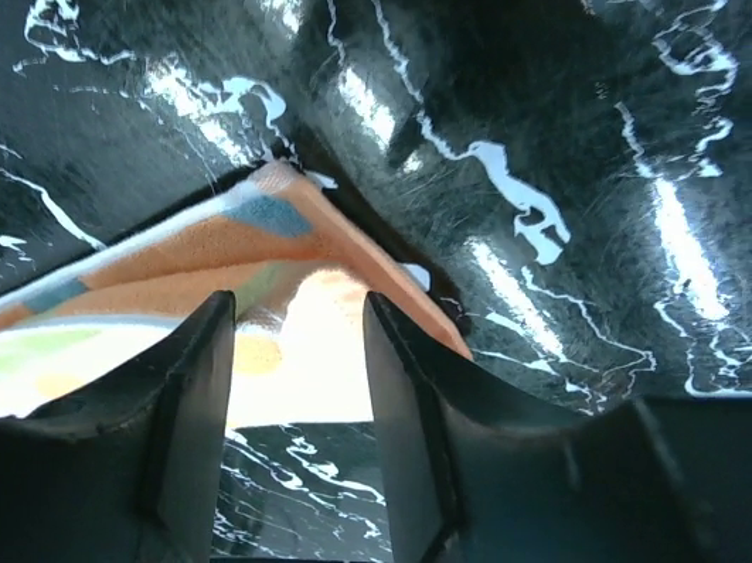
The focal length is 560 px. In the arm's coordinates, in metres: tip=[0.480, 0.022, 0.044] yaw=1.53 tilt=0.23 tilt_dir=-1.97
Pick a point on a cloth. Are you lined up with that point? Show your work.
Cloth: at (268, 241)
Where the gripper would land: (318, 227)
Offset right in the image ≈ -0.017 m
Offset up in the image ≈ -0.010 m
Image right, in the arm's axes = (cos(yaw), sin(yaw)) = (cos(1.53), sin(1.53)) = (0.041, 0.999)
Image up, in the arm's axes = (-sin(yaw), cos(yaw)) = (-0.999, 0.041)
Move = offset right × image right + offset up × image up = -0.017 × (0.041, 0.999) + (-0.010) × (-0.999, 0.041) = (0.009, -0.017) m
Target = tip + move = (0.480, 0.022) + (0.009, -0.017) = (0.489, 0.005) m
Length of the move = √(0.009² + (-0.017)²) = 0.019 m
Lined up (within 0.02 m)? 0.019 < 0.02, so yes
